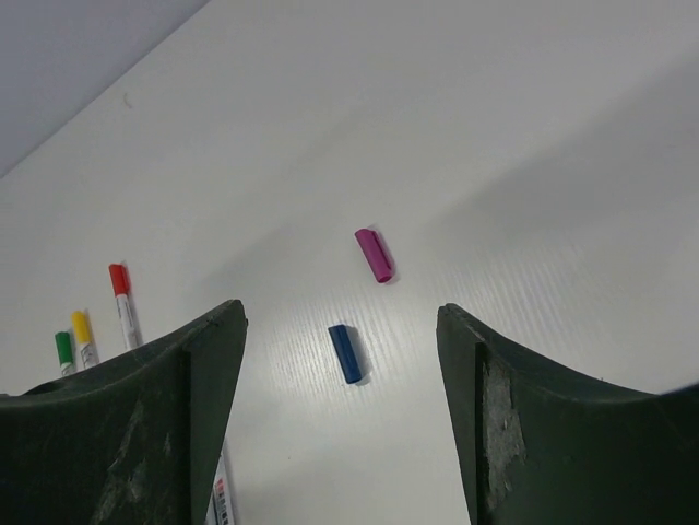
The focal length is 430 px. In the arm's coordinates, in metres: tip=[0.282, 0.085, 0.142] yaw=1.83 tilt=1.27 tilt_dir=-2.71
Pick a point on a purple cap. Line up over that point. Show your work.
Purple cap: pixel (367, 237)
Where the gripper would land: (463, 351)
Offset right in the image: about -0.059 m
Offset up in the image: about 0.082 m
Image right, in the arm's axes = (cos(yaw), sin(yaw)) = (cos(1.83), sin(1.83)) = (-0.256, 0.967)
Image up, in the arm's axes = (-sin(yaw), cos(yaw)) = (-0.967, -0.256)
Move = offset right * image right + offset up * image up = -0.059 * (-0.256, 0.967) + 0.082 * (-0.967, -0.256) = (-0.064, -0.078) m
Goal = tip + move = (0.282, 0.085) + (-0.064, -0.078) = (0.218, 0.007) m
Distance to move = sqrt((-0.064)^2 + (-0.078)^2) = 0.101 m
Lined up before moving (within 0.02 m)? 0.101 >= 0.02, so no
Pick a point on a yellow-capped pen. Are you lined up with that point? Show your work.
Yellow-capped pen: pixel (81, 327)
Where the gripper would land: (463, 351)
Offset right in the image: about -0.393 m
Offset up in the image: about 0.046 m
Image right, in the arm's axes = (cos(yaw), sin(yaw)) = (cos(1.83), sin(1.83)) = (-0.256, 0.967)
Image up, in the arm's axes = (-sin(yaw), cos(yaw)) = (-0.967, -0.256)
Move = offset right * image right + offset up * image up = -0.393 * (-0.256, 0.967) + 0.046 * (-0.967, -0.256) = (0.056, -0.392) m
Goal = tip + move = (0.282, 0.085) + (0.056, -0.392) = (0.338, -0.307) m
Distance to move = sqrt(0.056^2 + (-0.392)^2) = 0.396 m
Lined up (within 0.02 m)? 0.396 >= 0.02, so no
